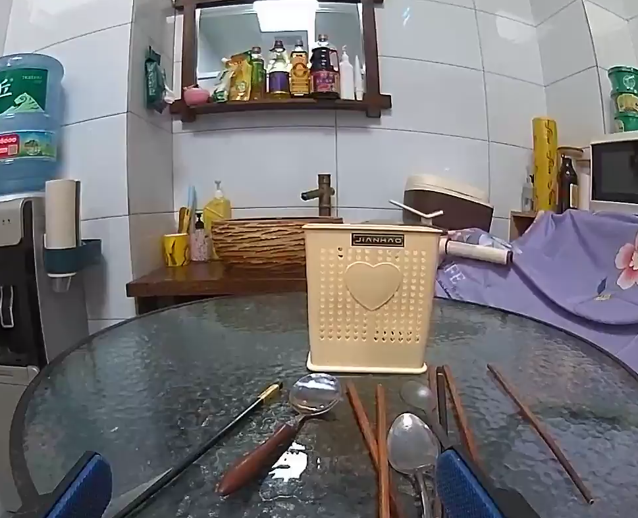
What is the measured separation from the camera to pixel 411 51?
139.3cm

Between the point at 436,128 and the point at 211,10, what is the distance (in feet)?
3.17

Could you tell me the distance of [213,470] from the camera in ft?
0.79

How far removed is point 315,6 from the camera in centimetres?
135.8

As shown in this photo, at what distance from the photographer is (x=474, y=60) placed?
1404 millimetres

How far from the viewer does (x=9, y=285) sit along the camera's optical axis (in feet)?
2.47

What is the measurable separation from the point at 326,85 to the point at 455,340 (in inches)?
40.23

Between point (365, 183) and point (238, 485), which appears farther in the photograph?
point (365, 183)

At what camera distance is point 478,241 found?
102.3cm

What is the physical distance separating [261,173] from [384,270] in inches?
43.33

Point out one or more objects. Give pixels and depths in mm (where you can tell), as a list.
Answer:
- basin (257, 241): 1025 mm
- water dispenser (7, 261)
- steel spoon (415, 472): 242 mm
- wooden-handled spoon (277, 439): 269 mm
- cream perforated utensil holder (367, 302): 411 mm
- thin black chopstick (188, 459): 248 mm

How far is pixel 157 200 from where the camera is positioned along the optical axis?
4.070 ft

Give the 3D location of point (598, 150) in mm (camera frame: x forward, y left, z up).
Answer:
(1030, -888, 389)

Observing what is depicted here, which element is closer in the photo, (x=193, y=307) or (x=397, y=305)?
(x=397, y=305)

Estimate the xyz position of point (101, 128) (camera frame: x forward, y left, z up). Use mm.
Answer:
(987, 593, 399)

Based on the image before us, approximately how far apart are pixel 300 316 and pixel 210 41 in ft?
4.08

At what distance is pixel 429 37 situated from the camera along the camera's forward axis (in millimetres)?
1387

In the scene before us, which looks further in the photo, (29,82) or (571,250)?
(571,250)
